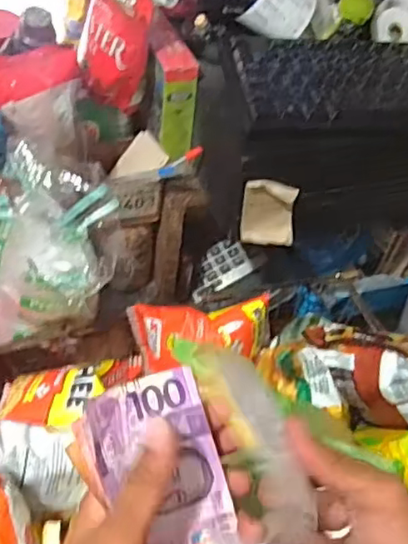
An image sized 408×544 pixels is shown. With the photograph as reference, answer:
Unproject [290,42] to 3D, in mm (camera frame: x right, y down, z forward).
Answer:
(82, -220, 578)

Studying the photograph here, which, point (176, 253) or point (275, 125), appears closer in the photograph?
point (275, 125)

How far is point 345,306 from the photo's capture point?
2.126ft

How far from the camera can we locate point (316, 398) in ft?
1.731

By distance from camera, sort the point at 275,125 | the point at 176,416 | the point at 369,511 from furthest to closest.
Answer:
the point at 275,125 → the point at 176,416 → the point at 369,511

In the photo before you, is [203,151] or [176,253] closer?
[203,151]

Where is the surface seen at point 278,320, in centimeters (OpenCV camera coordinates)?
(8.2, 5.3, 66.7)

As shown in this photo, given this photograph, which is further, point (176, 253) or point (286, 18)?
point (176, 253)

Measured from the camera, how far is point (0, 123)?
48.0 centimetres

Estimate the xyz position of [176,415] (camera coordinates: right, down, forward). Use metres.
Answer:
(-0.015, 0.075, 0.318)

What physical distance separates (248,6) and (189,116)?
116 millimetres

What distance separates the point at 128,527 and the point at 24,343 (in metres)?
0.345

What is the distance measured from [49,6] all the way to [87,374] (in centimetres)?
123.2

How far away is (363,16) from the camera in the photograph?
595 mm

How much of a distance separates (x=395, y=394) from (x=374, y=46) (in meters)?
0.331

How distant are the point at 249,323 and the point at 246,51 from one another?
0.254 metres

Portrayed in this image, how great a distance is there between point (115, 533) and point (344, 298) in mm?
437

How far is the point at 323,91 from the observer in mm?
537

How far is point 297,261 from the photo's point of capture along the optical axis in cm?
70.2

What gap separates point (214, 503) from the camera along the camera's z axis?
0.314m

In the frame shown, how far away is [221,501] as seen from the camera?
12.36 inches

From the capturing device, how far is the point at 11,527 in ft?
1.375

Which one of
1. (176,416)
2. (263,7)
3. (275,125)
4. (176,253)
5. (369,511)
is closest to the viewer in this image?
(369,511)
